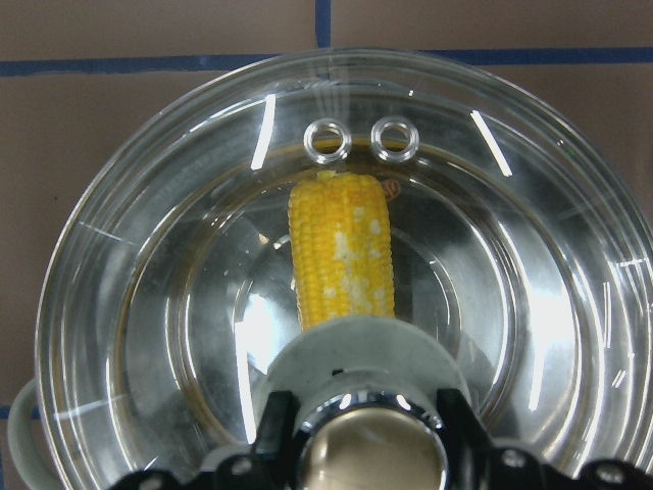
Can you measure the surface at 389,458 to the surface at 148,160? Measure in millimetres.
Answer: 142
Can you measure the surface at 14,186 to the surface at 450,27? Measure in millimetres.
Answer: 309
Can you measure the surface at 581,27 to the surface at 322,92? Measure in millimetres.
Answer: 212
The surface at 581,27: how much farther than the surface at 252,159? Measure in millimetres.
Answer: 93
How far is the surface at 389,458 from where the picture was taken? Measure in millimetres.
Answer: 129
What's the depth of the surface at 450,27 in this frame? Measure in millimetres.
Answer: 305
